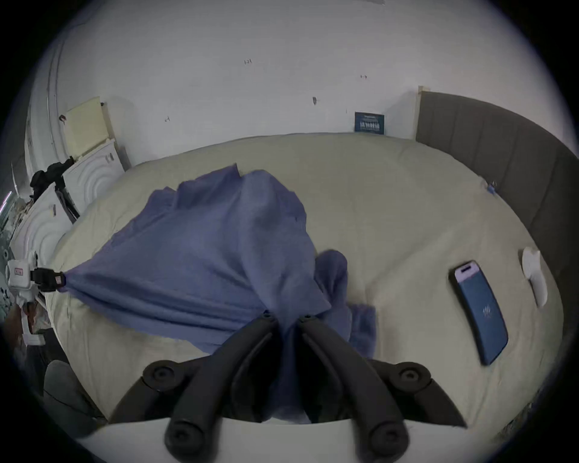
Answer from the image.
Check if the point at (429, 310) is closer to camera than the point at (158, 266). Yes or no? yes
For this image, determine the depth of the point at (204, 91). around 28.2 inches
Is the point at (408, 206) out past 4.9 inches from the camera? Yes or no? yes
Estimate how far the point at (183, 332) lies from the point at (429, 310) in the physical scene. around 10.7 inches
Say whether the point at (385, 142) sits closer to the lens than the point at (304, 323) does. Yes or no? no
